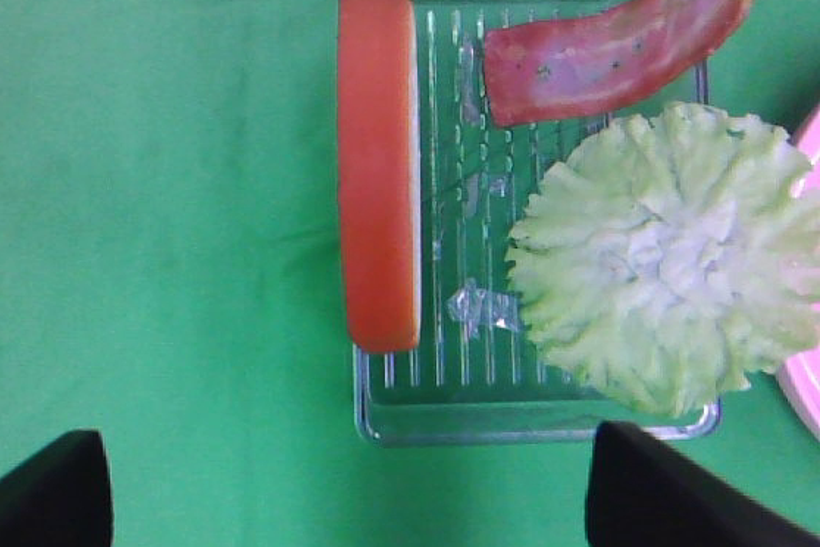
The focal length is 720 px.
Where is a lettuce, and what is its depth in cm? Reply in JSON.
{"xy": [664, 259], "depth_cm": 27.7}
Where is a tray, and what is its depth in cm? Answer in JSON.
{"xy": [478, 385], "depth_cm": 31.1}
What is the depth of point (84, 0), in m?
0.304
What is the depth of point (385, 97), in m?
0.178
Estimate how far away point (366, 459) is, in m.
0.308
